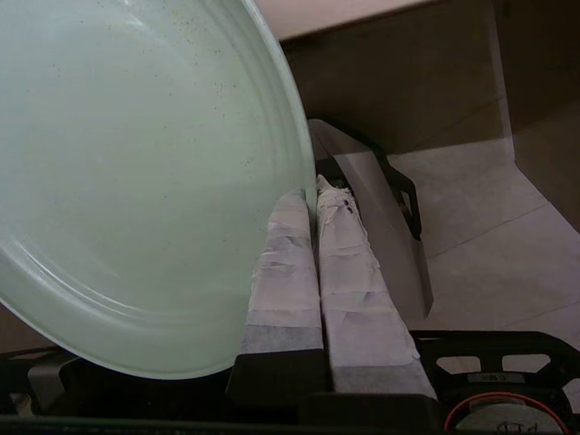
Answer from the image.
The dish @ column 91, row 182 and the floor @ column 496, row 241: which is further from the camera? The floor.
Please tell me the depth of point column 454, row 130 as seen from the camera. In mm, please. ~1071mm.
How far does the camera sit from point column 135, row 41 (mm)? ~148mm.
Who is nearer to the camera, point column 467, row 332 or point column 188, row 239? Point column 188, row 239.
